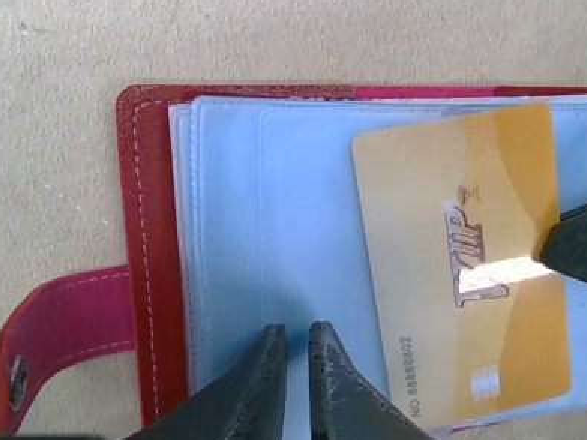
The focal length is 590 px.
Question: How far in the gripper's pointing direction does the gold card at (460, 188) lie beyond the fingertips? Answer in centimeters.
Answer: The axial distance from the jaws to the gold card at (460, 188) is 3.1 cm.

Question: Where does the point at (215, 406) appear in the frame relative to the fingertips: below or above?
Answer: In the frame, the point at (215, 406) is below the fingertips.

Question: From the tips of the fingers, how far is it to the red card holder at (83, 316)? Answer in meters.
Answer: From the fingertips, the distance to the red card holder at (83, 316) comes to 0.051 m.

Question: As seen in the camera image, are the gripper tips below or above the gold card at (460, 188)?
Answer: The gripper tips appear below the gold card at (460, 188) in the camera image.

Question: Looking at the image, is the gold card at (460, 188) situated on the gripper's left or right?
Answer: The lateral correction needed for the gold card at (460, 188) is to the right.

